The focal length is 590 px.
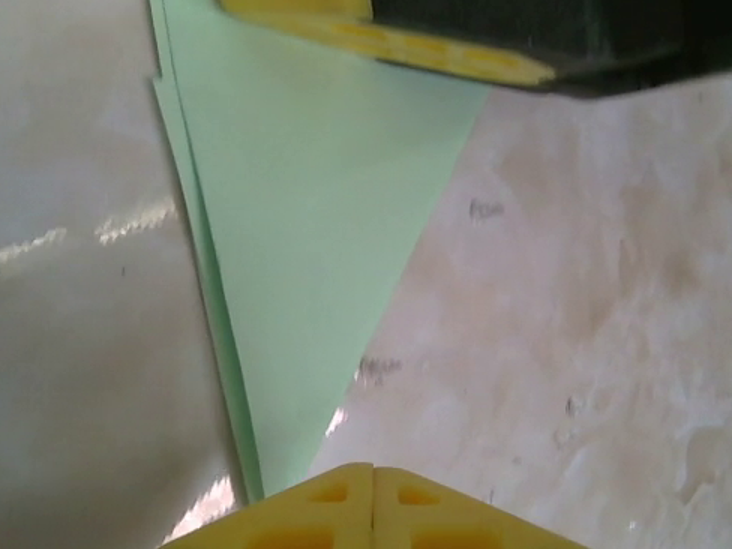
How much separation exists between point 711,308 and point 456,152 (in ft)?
0.54

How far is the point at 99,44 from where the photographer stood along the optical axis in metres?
0.10

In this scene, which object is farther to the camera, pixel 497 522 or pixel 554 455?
pixel 554 455

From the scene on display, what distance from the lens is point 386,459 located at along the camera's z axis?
13.6cm

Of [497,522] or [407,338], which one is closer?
[497,522]

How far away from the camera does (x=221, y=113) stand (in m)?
0.11

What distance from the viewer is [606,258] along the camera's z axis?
7.75 inches

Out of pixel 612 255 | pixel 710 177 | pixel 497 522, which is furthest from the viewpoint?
pixel 710 177

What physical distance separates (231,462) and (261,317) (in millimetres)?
28

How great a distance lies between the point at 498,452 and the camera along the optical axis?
0.528 feet

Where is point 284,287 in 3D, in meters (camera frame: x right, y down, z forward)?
(-0.016, 0.003, 0.120)

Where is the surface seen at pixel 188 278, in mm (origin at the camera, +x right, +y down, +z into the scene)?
(-32, 1, 107)

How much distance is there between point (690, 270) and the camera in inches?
9.33

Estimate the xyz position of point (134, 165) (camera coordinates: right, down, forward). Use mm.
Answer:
(-40, -19, 102)

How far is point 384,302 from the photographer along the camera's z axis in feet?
0.45

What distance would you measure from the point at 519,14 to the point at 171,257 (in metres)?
0.07

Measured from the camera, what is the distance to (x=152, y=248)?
103 millimetres

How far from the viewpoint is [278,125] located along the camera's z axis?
120mm

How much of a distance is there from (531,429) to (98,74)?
14.1 cm

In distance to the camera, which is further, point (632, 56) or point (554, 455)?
point (554, 455)

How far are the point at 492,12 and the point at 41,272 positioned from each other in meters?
0.08

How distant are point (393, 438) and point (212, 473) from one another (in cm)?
4.5

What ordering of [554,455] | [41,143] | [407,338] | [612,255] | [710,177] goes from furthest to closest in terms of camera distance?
[710,177] → [612,255] → [554,455] → [407,338] → [41,143]
